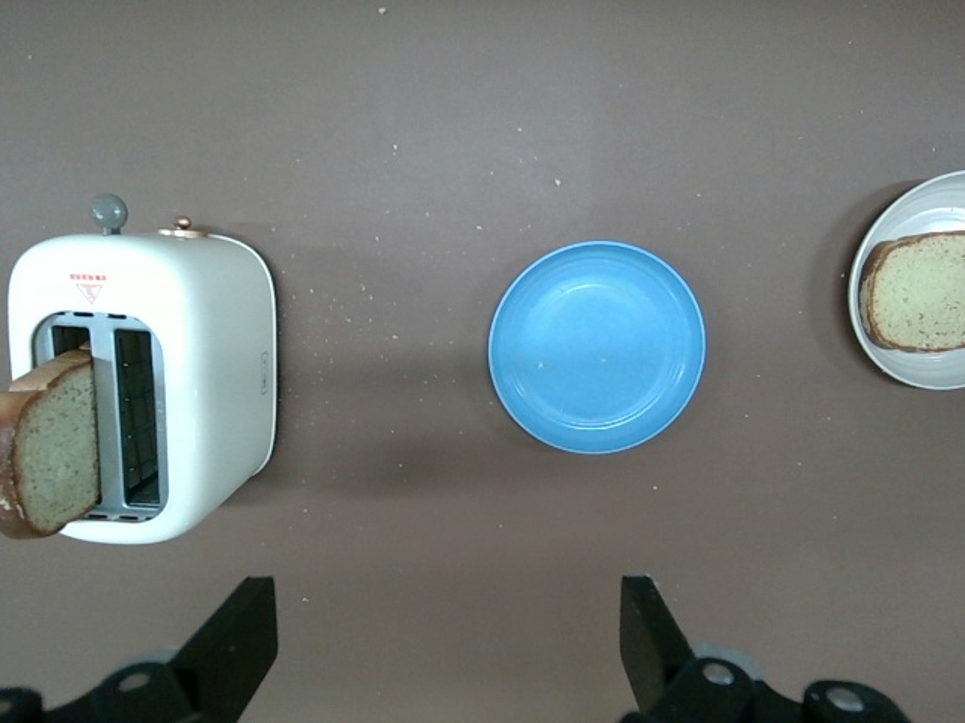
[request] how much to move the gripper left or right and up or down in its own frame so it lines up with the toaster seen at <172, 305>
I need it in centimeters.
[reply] Left: 20.1 centimeters, up: 8.4 centimeters
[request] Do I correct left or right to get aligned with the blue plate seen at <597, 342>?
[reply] Right
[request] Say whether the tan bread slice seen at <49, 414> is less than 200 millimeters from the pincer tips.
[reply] Nope
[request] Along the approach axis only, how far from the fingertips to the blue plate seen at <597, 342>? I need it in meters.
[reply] 0.393 meters
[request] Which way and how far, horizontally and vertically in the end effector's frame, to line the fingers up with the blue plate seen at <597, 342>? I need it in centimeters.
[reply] Right: 11.3 centimeters, up: 5.2 centimeters
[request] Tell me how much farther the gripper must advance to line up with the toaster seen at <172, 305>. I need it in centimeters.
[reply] 23.2 centimeters
